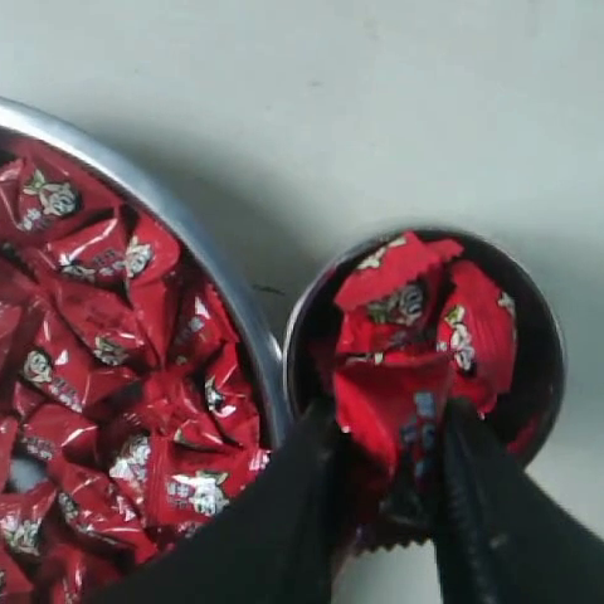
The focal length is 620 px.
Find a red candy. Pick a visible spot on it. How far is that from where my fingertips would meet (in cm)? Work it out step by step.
Where the fingertips would meet: at (391, 440), depth ≈ 12.0 cm
Red candy: at (57, 430), depth ≈ 20.4 cm
Forward = object depth - fingertip depth = 20.4 - 12.0 = 8.4 cm
Right of the fingertips ≈ -11.0 cm
Down from the fingertips ≈ 1.9 cm
Straight-line distance = √(forward² + right² + down²) = √(8.4² + (-11.0)² + 1.9²) = 14.0 cm
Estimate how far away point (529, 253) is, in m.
0.221
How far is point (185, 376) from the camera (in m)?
0.205
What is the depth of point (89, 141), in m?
0.181
